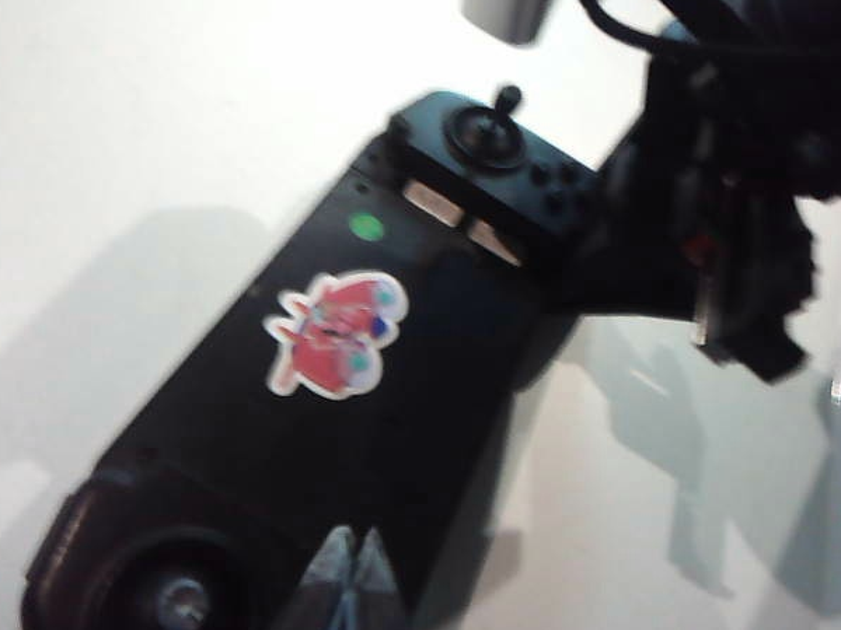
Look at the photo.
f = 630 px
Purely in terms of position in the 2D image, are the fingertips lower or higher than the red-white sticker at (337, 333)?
lower
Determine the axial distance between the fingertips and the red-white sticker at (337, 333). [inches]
3.4 inches
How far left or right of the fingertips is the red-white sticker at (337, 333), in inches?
0.5 inches to the left
